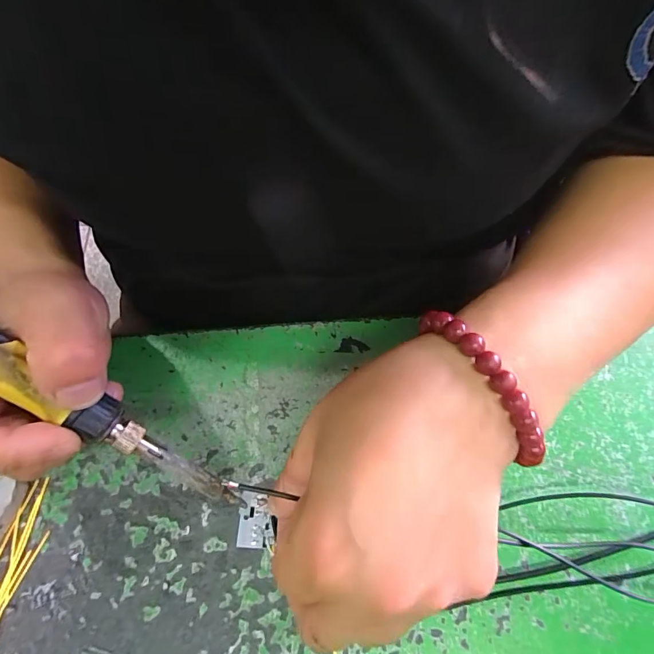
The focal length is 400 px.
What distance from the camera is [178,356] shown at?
226 millimetres

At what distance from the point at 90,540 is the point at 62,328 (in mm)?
111

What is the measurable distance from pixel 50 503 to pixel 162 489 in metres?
0.053

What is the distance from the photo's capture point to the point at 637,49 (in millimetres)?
124

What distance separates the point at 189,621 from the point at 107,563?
0.152ft

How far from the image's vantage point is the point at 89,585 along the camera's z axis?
7.03 inches

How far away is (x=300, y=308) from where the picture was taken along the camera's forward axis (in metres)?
0.274

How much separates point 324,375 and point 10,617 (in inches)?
6.91

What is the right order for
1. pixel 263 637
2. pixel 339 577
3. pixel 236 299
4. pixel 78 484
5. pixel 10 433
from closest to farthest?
1. pixel 339 577
2. pixel 10 433
3. pixel 263 637
4. pixel 78 484
5. pixel 236 299

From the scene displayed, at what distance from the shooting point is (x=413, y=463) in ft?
0.410

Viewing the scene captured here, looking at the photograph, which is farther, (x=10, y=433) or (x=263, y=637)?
(x=263, y=637)

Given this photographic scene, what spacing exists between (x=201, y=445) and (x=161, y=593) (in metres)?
0.065

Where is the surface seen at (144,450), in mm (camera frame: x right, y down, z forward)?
(-75, 51, 163)

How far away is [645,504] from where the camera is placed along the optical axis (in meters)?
0.193

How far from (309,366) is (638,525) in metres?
0.178

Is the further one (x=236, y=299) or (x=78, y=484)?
(x=236, y=299)

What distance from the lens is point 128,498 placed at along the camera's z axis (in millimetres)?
195

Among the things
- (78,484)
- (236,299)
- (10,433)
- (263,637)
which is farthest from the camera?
(236,299)

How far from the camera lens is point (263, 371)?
0.223m

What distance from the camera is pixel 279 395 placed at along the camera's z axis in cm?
21.7

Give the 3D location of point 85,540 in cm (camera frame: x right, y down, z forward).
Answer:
(-11.3, 10.0, 18.6)

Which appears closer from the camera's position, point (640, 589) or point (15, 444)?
point (15, 444)

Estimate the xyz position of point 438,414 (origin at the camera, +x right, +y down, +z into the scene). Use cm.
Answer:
(3.6, 2.8, 12.9)
